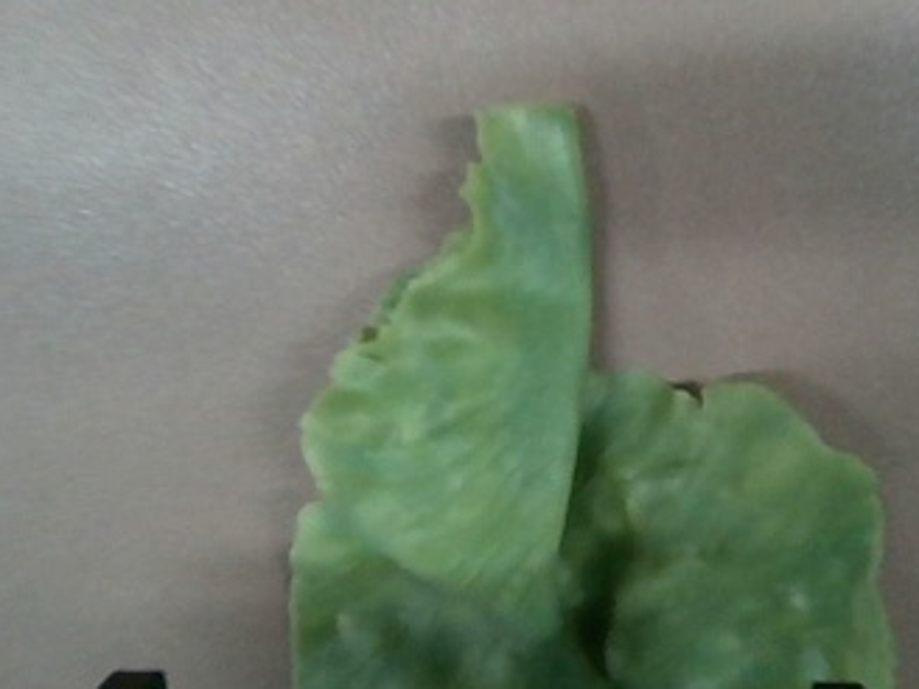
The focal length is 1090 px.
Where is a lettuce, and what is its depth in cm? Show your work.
Pixel: (578, 659)
Endpoints: (292, 538), (879, 505)
Apparent span = sqrt((879 - 292)^2 + (538 - 505)^2) = 588 px
Physical span: about 9.6 cm
Depth = focal length * physical span / apparent span = 1090 * 9.6 / 588 = 17.8 cm
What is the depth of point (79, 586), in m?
0.182
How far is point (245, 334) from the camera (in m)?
0.175
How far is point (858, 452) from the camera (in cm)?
17.9
